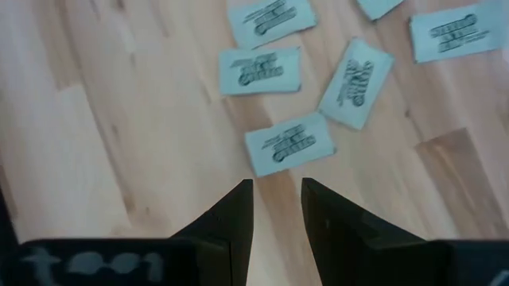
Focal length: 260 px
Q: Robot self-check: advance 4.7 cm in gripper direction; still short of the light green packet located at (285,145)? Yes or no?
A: Yes
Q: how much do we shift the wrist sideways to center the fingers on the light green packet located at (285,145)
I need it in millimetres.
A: With respect to the gripper tips, the lateral displacement of the light green packet located at (285,145) is 11 mm to the right.
